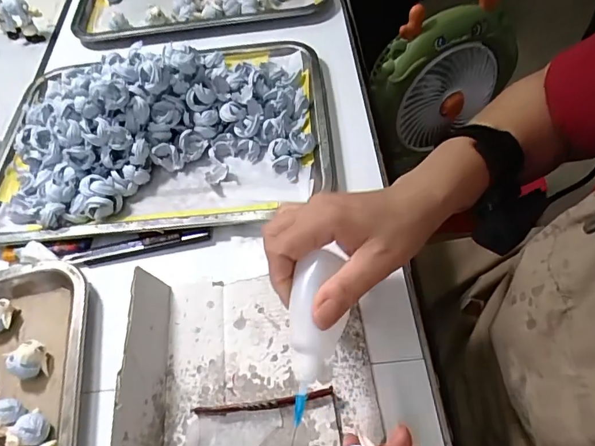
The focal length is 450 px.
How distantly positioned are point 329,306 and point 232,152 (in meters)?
0.239

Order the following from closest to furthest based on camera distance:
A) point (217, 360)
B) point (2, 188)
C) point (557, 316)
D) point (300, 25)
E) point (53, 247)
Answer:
point (557, 316) → point (217, 360) → point (53, 247) → point (2, 188) → point (300, 25)

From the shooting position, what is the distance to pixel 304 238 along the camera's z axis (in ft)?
0.916

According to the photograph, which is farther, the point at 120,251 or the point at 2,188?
the point at 2,188

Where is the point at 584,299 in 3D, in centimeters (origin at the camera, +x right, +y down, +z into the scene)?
(14.6, 3.9, 22.6)

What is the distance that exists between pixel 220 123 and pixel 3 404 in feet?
0.971

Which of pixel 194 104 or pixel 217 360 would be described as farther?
pixel 194 104

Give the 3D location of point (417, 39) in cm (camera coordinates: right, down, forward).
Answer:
(14.7, -22.3, 54.2)

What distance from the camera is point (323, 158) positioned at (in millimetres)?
421

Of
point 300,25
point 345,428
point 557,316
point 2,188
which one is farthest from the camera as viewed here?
point 300,25

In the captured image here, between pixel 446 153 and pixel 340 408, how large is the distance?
0.204 meters

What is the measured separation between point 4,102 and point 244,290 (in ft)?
1.469

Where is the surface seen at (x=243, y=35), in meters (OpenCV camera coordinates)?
(-0.065, -0.227, 0.539)

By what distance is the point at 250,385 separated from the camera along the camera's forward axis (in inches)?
13.02

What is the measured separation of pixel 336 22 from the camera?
523 millimetres

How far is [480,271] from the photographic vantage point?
0.460m

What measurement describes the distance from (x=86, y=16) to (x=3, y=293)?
40.6cm

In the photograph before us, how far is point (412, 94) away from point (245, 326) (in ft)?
1.330

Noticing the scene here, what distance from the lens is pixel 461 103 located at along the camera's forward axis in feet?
2.082

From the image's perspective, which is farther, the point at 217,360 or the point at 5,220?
the point at 5,220

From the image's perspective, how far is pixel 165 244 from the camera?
403 millimetres

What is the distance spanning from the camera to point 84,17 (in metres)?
0.601

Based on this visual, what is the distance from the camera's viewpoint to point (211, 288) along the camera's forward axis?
0.379 meters
